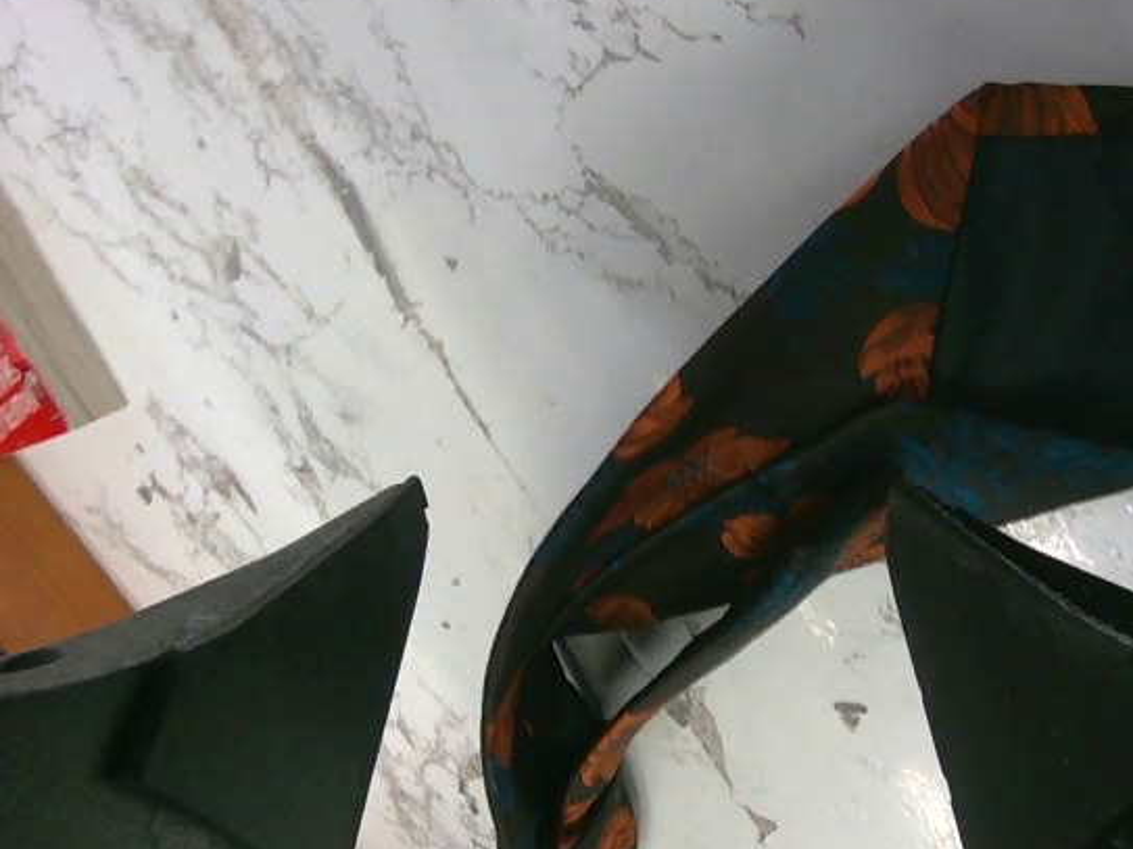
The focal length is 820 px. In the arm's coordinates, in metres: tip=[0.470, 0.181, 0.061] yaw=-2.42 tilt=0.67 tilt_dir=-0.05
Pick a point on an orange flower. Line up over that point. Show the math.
Orange flower: pixel (664, 411)
Where the gripper would land: (726, 433)
Error right in the image ~ -0.013 m
Error up in the image ~ 0.005 m
Image right, in the arm's axes = (cos(yaw), sin(yaw)) = (cos(-2.42), sin(-2.42)) = (-0.751, -0.661)
Image up, in the arm's axes = (-sin(yaw), cos(yaw)) = (0.661, -0.751)
Move = error right * image right + error up * image up = -0.013 * (-0.751, -0.661) + 0.005 * (0.661, -0.751) = (0.013, 0.005) m
Goal = tip + move = (0.470, 0.181) + (0.013, 0.005) = (0.483, 0.186) m
Distance to move = sqrt(0.013**2 + 0.005**2) = 0.014 m
Already lined up (within 0.02 m)? 0.014 < 0.02, so yes
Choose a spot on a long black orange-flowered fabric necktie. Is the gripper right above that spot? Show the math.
Long black orange-flowered fabric necktie: pixel (1040, 318)
Where the gripper would land: (726, 433)
Error right in the image ~ 0.055 m
Error up in the image ~ 0.033 m
Image right, in the arm's axes = (cos(yaw), sin(yaw)) = (cos(-2.42), sin(-2.42)) = (-0.751, -0.661)
Image up, in the arm's axes = (-sin(yaw), cos(yaw)) = (0.661, -0.751)
Move = error right * image right + error up * image up = 0.055 * (-0.751, -0.661) + 0.033 * (0.661, -0.751) = (-0.019, -0.061) m
Goal = tip + move = (0.470, 0.181) + (-0.019, -0.061) = (0.451, 0.120) m
Distance to move = sqrt((-0.019)**2 + (-0.061)**2) = 0.064 m
Lined up (within 0.02 m)? 0.064 >= 0.02, so no
